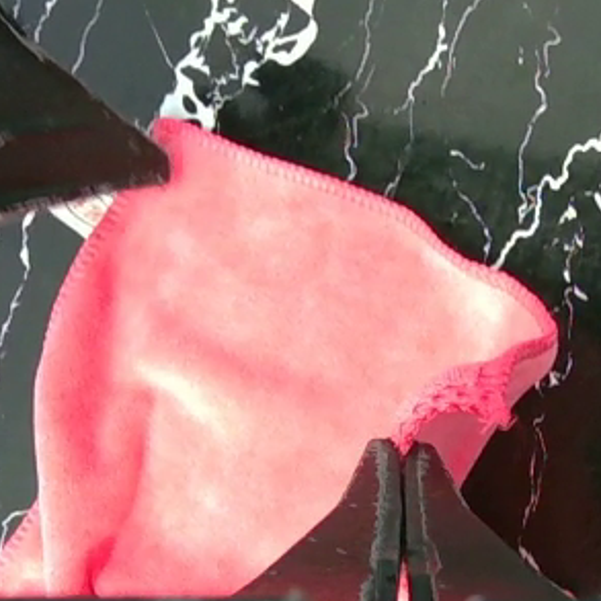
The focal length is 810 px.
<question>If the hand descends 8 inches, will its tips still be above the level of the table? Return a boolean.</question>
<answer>False</answer>
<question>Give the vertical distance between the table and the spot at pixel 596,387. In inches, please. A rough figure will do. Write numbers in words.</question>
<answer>Zero inches</answer>
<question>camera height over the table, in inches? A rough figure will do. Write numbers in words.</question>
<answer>Ten inches</answer>
